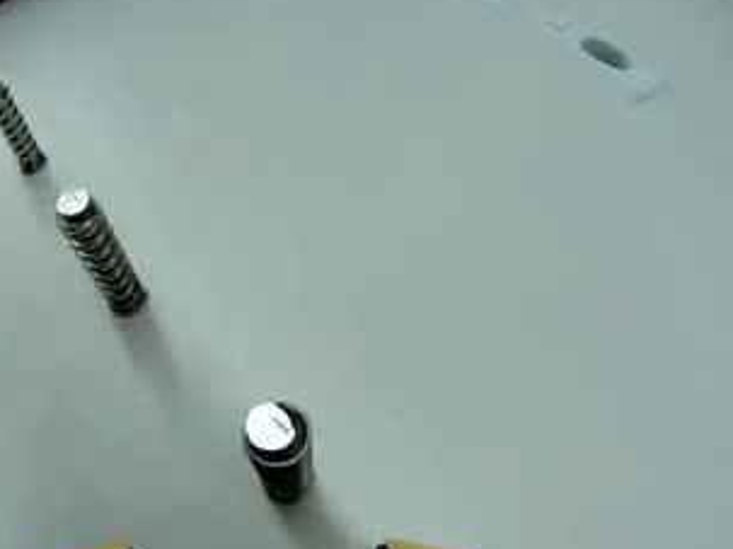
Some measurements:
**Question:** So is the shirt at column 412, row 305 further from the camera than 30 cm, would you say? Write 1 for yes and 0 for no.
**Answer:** I can't find the shirt in this picture.

**Question:** distance pixel column 632, row 412 and pixel column 499, row 446
(in centimetres) Tell me briefly.
**Answer:** Best guess: 5.9 cm.

**Question:** i need the depth for pixel column 351, row 22
(in centimetres) Answer in a sentence.
**Answer:** Pixel column 351, row 22 sits about 31.8 cm away.

